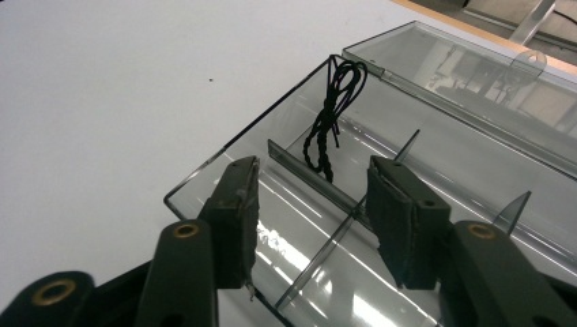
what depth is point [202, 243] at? 0.064 m
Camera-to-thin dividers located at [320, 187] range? 0.161 m
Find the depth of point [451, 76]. 0.227 m
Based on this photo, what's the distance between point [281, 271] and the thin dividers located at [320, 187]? 0.049 m
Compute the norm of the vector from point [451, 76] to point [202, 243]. 0.233 m
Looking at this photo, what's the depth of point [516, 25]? 1.395 m
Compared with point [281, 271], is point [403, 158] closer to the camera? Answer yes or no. no
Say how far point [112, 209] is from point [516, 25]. 1.835 m
